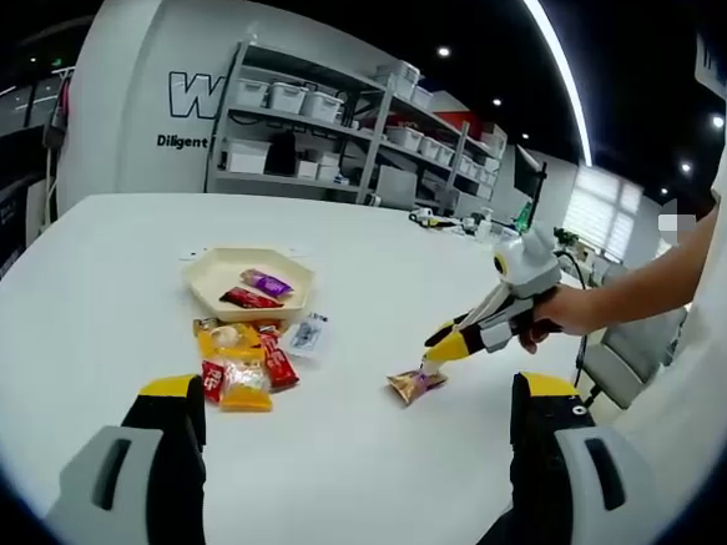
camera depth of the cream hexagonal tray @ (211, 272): 40.1 cm
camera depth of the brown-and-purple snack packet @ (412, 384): 28.7 cm
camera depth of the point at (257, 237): 61.3 cm
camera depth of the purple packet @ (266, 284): 39.5 cm
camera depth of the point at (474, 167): 386.3 cm
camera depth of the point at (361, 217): 111.2 cm
